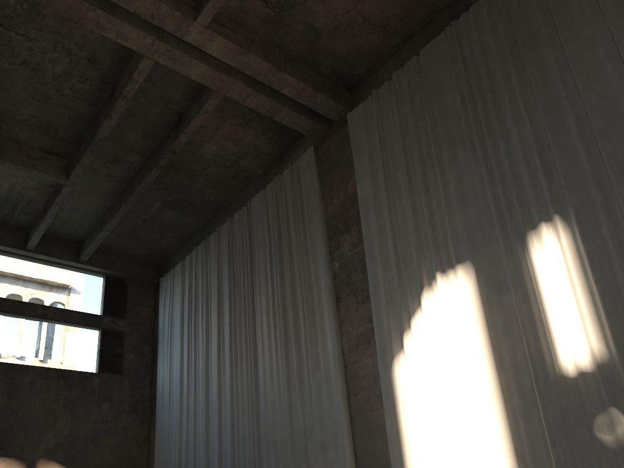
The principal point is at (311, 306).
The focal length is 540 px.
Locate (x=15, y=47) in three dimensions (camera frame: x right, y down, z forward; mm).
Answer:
(-5340, -4658, 9646)

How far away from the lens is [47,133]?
11.7m

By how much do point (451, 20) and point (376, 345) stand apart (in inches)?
230

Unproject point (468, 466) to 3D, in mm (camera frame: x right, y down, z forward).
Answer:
(2121, 2172, 7266)

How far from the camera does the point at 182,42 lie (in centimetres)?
948

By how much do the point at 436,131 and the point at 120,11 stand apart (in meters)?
5.56

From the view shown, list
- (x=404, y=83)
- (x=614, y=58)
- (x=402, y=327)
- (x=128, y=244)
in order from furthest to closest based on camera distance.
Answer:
1. (x=128, y=244)
2. (x=404, y=83)
3. (x=402, y=327)
4. (x=614, y=58)

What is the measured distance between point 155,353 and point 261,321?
6.04m

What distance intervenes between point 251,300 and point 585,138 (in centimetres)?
764

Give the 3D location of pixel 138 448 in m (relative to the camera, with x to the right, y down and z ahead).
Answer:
(-4.98, 4.08, 15.34)

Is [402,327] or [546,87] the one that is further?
[402,327]

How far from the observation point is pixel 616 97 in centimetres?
665

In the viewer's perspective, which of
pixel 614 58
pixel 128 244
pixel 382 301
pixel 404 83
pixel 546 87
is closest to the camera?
pixel 614 58

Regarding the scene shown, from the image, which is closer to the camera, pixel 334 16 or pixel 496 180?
pixel 496 180

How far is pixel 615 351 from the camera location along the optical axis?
19.9ft

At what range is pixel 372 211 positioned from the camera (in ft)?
32.0

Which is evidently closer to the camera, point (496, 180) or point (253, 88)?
point (496, 180)

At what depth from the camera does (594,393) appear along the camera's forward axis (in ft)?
20.2

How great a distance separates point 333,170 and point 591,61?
17.4 feet

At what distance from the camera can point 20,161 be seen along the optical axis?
38.7 ft

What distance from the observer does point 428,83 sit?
927 cm

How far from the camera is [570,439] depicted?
628 centimetres

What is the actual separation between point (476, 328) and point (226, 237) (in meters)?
8.14
